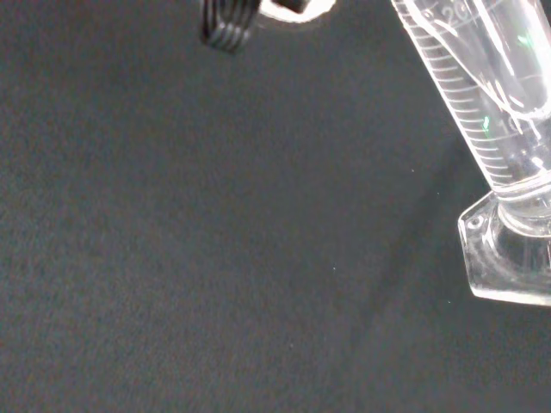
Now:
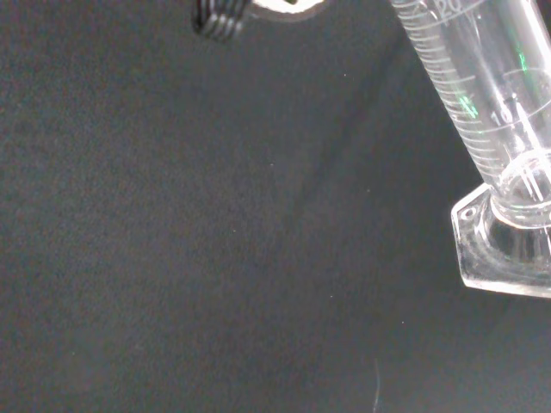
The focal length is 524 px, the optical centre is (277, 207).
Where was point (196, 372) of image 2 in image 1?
out of view
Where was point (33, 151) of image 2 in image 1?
[77, 249]
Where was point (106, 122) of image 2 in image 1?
[155, 219]
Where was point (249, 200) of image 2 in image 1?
[308, 310]
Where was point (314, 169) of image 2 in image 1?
[383, 275]
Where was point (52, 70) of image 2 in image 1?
[105, 165]
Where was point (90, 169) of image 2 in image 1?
[136, 270]
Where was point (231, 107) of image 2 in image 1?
[287, 204]
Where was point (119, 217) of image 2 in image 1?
[163, 325]
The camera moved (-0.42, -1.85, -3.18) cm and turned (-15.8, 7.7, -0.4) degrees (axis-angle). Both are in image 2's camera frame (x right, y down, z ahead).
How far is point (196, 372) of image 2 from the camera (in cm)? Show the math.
Match in image 1: out of view, so can't triangulate
Depth by eye ≈ 32.8 cm
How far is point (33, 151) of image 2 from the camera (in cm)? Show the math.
Match in image 1: (77, 249)
Lens distortion: small
Corrected for the turn = (77, 249) rotated by (15.8, -7.7, 0.4) degrees = (-13, 99)
Disparity in y = 99 − 151 = -52 px
Pixels from centre = 99 − 207 = -108 px
Depth = (focal length × move down − pixels from centre × move ahead) ÷ disparity = (524 × (-1.85) − (-108) × (-3.18)) ÷ (-52) = (-969.4 − 343.44) ÷ (-52) = -1312.84 ÷ (-52) = 25.2 cm
